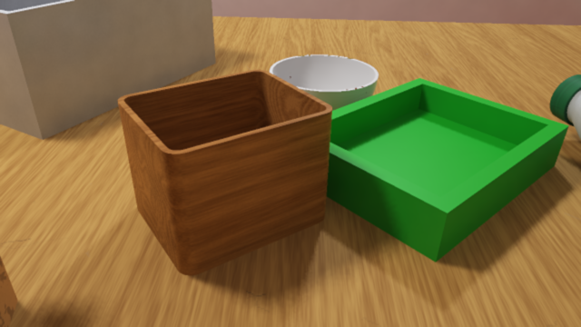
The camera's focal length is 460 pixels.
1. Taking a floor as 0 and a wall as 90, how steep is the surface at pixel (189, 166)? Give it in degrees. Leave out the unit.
90
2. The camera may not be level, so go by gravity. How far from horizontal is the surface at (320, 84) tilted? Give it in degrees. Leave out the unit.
62
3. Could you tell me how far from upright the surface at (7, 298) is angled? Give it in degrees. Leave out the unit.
0
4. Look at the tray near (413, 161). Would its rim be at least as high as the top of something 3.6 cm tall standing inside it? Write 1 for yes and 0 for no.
0
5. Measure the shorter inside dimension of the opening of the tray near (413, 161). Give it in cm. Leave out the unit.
8.3
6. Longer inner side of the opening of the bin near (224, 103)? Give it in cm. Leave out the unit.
7.1
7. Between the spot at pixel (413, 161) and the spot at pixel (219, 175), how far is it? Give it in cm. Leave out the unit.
12.7
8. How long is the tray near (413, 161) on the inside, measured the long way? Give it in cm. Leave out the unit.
10.9
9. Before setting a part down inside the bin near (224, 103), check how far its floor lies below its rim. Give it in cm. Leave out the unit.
5.5
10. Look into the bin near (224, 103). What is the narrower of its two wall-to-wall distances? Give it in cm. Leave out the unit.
5.8
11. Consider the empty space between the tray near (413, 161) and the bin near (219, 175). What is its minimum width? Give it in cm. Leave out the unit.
0.5
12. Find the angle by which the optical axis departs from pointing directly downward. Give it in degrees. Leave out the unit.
59
